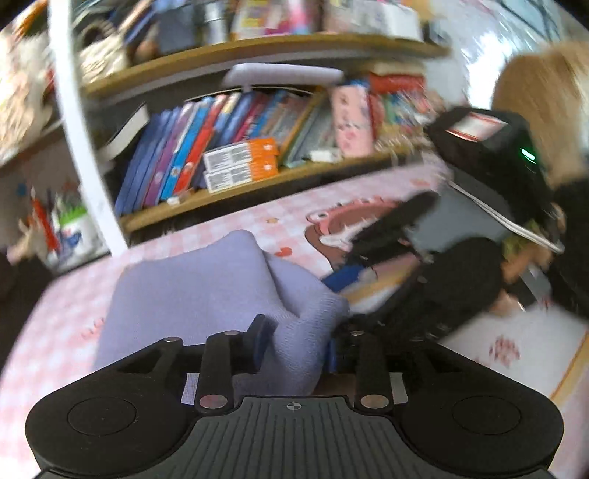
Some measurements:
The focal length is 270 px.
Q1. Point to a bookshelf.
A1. (258, 184)

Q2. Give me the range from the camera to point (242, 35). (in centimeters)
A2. 44.1

